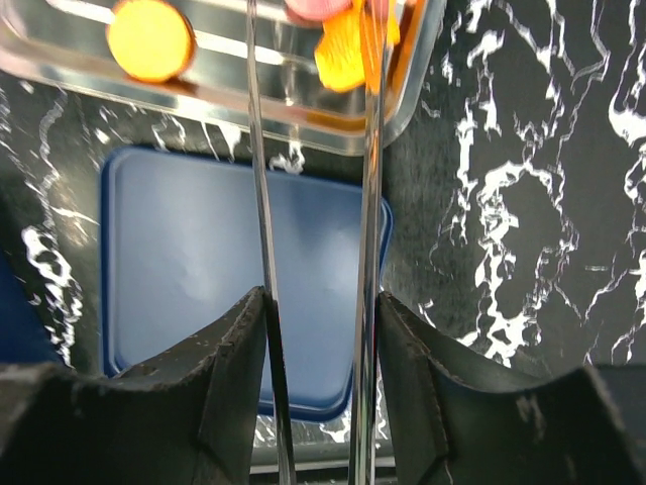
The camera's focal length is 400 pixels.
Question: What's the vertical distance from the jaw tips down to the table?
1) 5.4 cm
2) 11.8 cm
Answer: 2

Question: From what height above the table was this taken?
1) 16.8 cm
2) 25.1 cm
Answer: 2

